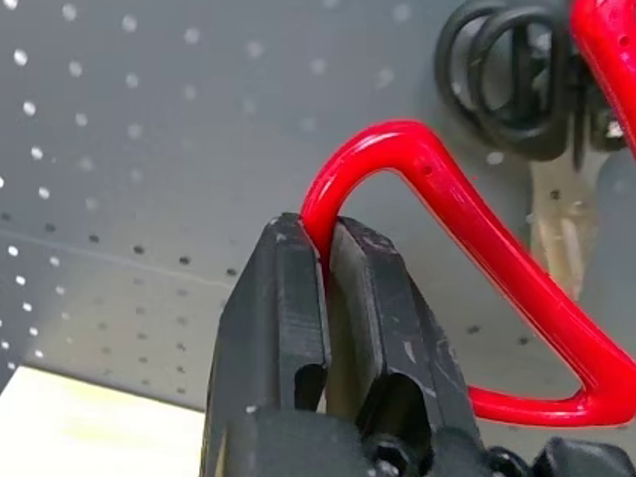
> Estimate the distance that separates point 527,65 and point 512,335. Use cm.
roughly 15.8 cm
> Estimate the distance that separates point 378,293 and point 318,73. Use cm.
roughly 14.0 cm
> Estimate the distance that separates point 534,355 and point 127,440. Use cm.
roughly 24.7 cm
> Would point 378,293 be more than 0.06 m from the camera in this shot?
Yes
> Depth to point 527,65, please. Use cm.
Its depth is about 16.6 cm.
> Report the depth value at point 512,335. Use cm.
28.9 cm or so.
